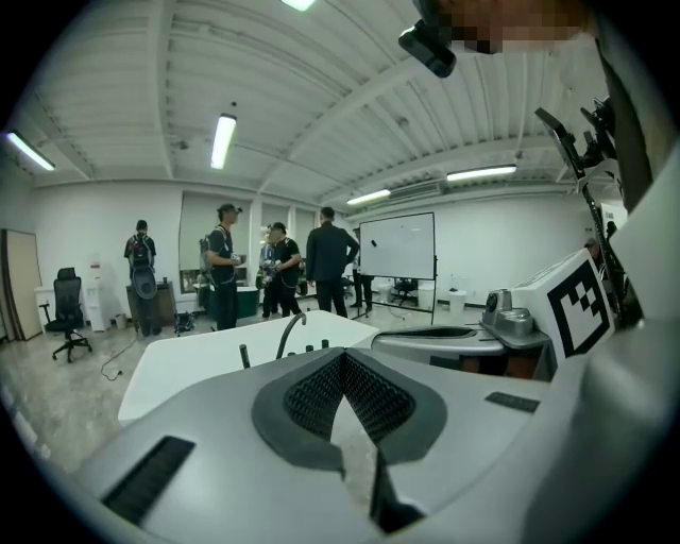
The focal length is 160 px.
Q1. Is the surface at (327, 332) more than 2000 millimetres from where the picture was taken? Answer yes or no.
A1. no

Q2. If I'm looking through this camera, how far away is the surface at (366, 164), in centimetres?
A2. The camera is 268.6 centimetres from the surface at (366, 164).

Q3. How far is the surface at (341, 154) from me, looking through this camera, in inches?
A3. 94.3 inches or so.

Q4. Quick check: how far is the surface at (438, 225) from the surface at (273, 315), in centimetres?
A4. approx 427.7 centimetres

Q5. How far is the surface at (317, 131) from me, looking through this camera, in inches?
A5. Looks like 64.5 inches.

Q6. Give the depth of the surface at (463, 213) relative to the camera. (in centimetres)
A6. 319.2 centimetres or so.

